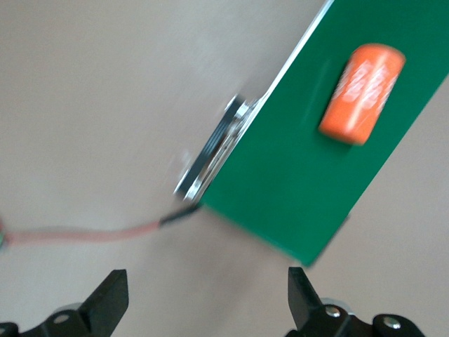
Please say if the orange cylinder @ (374, 66) is on the left or right of the tool.
=> Right, no doubt.
Distance from the jaw tips to the orange cylinder @ (374, 66) along the approach axis?
=> About 105mm.
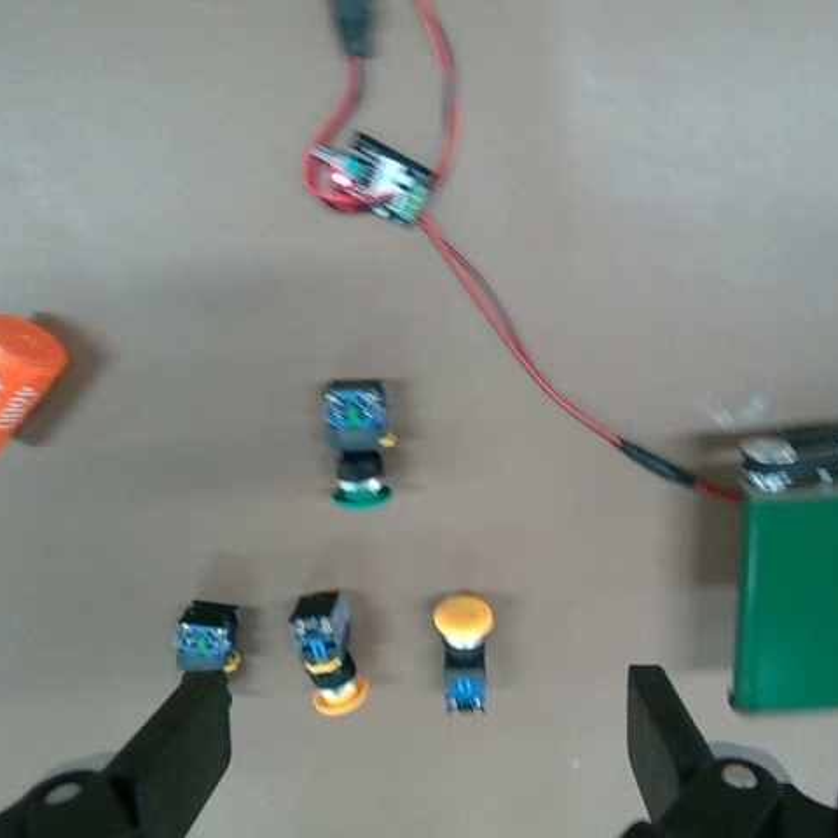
Please say if the orange cylinder @ (9, 362) is on the left or right of the tool.
=> Left, no doubt.
Distance from the jaw tips to the orange cylinder @ (9, 362) along the approach axis?
=> About 221mm.
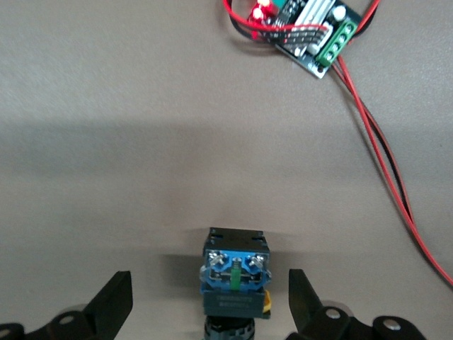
Please say if the small circuit board @ (326, 24) is on the left or right of the tool.
=> Right, no doubt.
